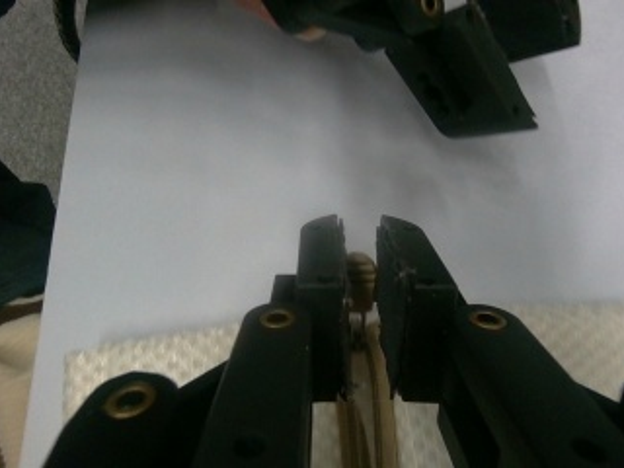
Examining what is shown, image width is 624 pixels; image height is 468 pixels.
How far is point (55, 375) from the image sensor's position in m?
0.12

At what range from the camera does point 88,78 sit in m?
0.16

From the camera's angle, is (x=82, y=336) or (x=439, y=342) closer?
(x=439, y=342)

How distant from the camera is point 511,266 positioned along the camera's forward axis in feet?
0.44

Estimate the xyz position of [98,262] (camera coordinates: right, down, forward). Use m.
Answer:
(-0.069, 0.009, 0.137)

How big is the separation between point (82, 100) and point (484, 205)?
0.491 ft

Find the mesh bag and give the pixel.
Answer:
[145,363]

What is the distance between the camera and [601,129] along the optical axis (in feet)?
0.50

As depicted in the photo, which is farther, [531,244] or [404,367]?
[531,244]

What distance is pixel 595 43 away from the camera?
164 millimetres

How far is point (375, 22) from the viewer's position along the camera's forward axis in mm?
110

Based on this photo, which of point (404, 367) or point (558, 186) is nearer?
point (404, 367)

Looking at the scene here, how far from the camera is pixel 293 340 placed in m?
0.06

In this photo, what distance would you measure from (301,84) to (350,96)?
0.02 metres

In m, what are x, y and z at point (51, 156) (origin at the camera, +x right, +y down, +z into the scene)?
(-0.530, -0.157, 0.862)

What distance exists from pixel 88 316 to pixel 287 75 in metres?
0.11

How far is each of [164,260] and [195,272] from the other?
11mm

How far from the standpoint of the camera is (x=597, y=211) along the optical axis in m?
0.14
